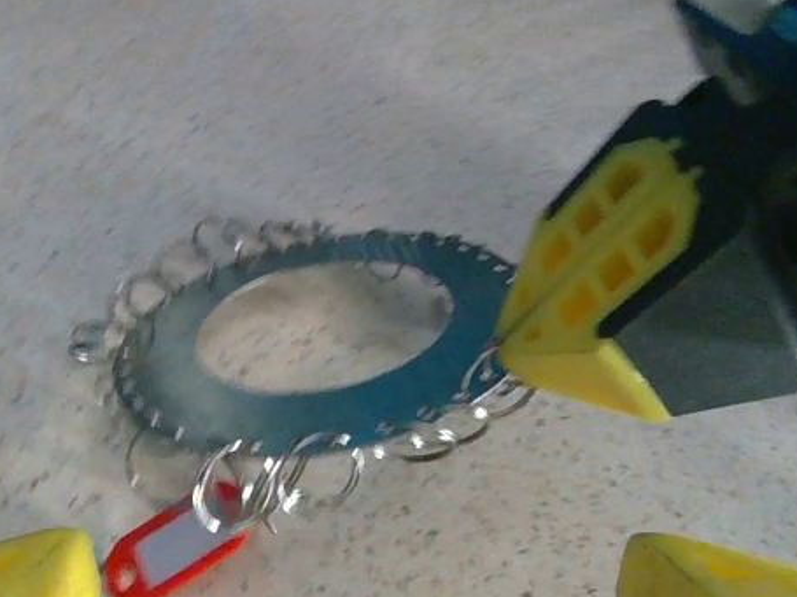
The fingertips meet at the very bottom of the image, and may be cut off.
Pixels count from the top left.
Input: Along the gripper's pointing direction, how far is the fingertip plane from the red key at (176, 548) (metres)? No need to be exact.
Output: Around 0.08 metres to go.
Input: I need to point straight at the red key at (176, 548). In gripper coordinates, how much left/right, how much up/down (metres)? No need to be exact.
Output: Move the gripper 0.05 metres to the left and 0.08 metres down.
